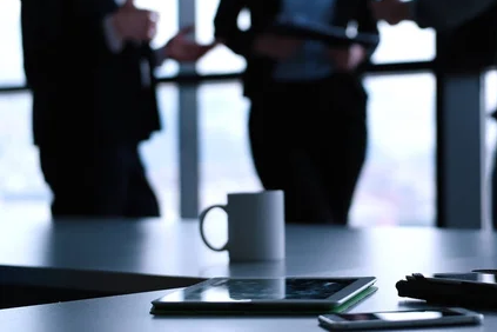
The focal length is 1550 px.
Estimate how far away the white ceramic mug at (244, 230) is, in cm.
209.9
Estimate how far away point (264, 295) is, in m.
1.65
